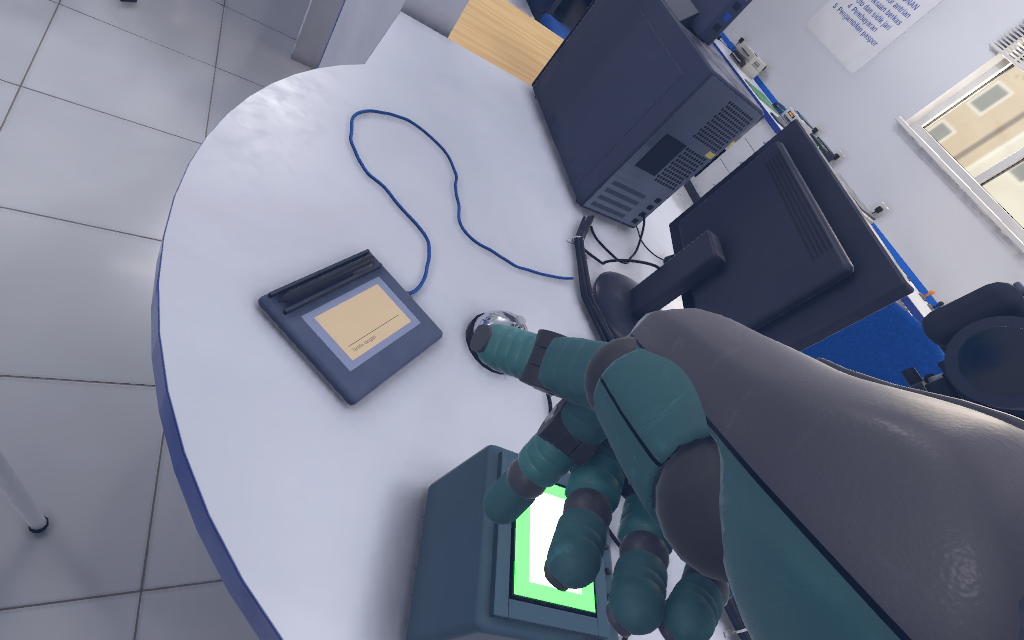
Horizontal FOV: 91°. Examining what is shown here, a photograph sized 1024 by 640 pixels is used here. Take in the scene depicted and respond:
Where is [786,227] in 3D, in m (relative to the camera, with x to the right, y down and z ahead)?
(0.389, -0.131, 0.713)

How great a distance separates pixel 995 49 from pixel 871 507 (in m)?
4.523

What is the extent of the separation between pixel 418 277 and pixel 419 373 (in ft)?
0.467

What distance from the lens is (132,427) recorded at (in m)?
1.020

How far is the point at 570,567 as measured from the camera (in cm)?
12.8

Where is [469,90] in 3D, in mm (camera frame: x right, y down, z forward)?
(-87, -471, 1034)

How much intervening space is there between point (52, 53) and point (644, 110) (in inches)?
62.93

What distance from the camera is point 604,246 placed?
100.3 cm

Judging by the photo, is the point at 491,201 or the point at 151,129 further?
the point at 151,129

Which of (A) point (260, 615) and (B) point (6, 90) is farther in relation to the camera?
(B) point (6, 90)

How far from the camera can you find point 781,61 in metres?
4.201

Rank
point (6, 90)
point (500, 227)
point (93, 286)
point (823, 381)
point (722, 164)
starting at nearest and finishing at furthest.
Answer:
point (823, 381) → point (500, 227) → point (93, 286) → point (6, 90) → point (722, 164)

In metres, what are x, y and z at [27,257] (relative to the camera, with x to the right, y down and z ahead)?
(-1.032, -0.133, 1.073)

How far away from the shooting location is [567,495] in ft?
0.504

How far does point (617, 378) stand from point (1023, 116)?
6.251 m

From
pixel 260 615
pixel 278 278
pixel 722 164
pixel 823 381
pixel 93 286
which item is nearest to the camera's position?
pixel 823 381

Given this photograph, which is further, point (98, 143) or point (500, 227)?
point (98, 143)

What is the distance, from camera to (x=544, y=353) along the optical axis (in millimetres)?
149

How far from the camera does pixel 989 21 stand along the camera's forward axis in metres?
3.152

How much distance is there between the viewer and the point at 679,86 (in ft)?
2.846

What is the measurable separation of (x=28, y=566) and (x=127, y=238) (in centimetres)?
73.2

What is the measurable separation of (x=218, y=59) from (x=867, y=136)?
4.027 metres

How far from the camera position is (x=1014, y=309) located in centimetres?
41.3
